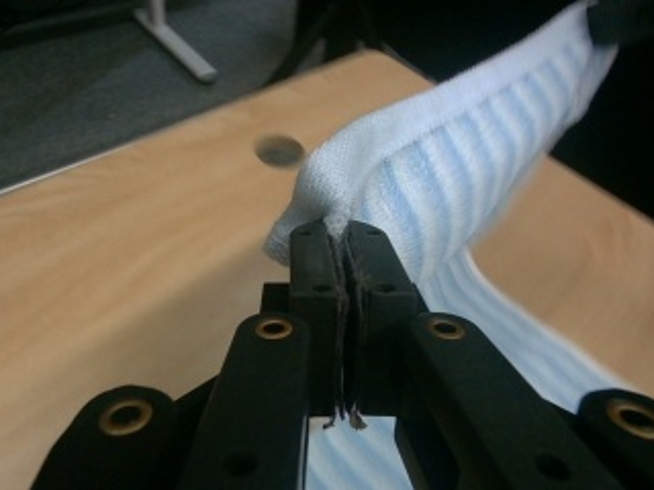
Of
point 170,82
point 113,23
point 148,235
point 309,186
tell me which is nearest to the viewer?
point 309,186

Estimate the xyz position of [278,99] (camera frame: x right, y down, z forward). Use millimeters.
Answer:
(-54, -163, 492)

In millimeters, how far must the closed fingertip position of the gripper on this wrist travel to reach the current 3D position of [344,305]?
30

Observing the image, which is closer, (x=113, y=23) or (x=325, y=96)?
(x=325, y=96)

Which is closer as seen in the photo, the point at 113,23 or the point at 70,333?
the point at 70,333

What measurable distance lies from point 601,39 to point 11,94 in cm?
157.1

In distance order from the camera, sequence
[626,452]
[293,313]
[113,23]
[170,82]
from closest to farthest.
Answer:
[626,452]
[293,313]
[170,82]
[113,23]

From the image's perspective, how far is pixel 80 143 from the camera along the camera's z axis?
3.986ft

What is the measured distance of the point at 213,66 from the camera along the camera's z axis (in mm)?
1580

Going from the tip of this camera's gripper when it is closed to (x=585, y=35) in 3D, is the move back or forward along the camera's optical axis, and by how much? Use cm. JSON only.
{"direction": "forward", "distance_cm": 10.5}

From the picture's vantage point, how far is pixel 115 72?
1.451 metres

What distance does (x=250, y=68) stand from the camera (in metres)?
1.616

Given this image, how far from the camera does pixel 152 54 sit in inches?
61.19

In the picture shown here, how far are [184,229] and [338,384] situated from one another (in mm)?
299

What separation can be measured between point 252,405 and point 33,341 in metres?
0.288

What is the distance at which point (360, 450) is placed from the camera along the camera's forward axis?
10.90 inches

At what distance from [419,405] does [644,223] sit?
20.12 inches

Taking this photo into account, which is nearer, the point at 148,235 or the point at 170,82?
the point at 148,235

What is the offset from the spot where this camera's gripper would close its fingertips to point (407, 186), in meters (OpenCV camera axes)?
(0.027, -0.028, 0.041)

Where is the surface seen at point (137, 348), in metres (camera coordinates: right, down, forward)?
(-0.126, 0.069, 0.287)

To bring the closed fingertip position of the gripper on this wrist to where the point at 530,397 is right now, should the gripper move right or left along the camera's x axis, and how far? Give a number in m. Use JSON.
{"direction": "right", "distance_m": 0.025}

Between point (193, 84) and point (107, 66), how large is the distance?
304mm

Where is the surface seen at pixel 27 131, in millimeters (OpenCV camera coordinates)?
(-858, -326, 1202)

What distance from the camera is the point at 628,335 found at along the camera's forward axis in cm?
37.8

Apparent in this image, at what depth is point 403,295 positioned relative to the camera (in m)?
0.079

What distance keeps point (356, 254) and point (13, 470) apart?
256 millimetres

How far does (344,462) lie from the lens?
0.887ft
